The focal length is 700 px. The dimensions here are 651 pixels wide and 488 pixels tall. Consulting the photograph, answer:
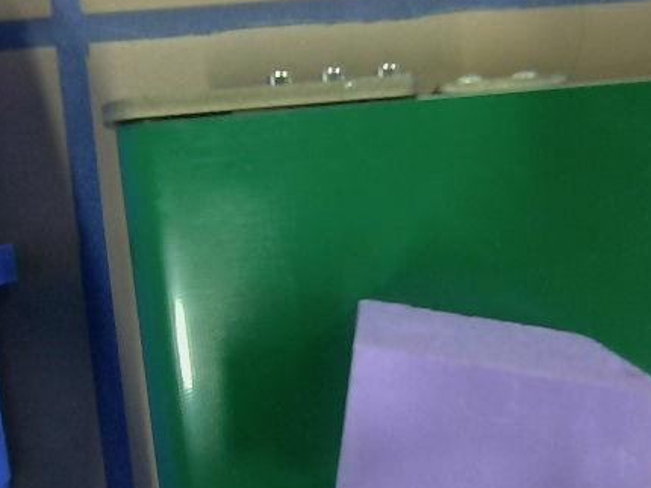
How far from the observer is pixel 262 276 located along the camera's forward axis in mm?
184

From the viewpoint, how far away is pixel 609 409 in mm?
127

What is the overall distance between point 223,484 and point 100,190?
11.8 cm

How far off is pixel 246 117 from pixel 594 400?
0.107m

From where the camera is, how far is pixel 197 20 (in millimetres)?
248

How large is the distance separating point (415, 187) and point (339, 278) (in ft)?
0.101

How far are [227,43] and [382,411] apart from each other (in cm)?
16.0

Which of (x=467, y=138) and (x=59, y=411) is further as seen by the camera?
(x=59, y=411)

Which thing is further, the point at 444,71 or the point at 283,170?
the point at 444,71

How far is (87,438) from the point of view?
259 millimetres

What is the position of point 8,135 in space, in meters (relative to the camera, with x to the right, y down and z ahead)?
(-0.111, -0.038, 0.253)

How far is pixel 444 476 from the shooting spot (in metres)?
0.133

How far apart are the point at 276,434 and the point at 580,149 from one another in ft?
0.358

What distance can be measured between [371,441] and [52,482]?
0.571 feet

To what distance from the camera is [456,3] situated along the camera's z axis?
0.244m

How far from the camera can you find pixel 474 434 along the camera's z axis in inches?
5.16

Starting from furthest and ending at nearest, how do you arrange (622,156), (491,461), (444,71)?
(444,71), (622,156), (491,461)

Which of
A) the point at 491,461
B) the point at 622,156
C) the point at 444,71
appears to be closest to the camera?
the point at 491,461

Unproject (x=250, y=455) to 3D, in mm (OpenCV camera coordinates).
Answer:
(-20, 57, 187)

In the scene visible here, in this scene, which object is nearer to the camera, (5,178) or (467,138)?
(467,138)

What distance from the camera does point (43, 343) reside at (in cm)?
25.8

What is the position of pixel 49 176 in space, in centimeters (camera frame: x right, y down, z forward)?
(-9.7, -2.4, 25.4)

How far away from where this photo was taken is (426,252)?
0.595 feet
